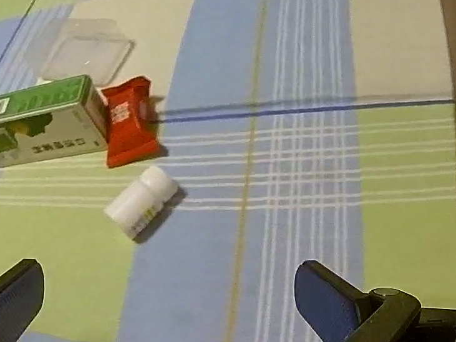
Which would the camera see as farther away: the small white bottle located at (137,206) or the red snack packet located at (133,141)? red snack packet
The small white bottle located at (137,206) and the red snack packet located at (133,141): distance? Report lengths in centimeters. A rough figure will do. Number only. 6
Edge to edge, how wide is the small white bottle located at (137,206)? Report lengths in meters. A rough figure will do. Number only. 0.03
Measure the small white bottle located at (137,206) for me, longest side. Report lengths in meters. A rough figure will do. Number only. 0.05
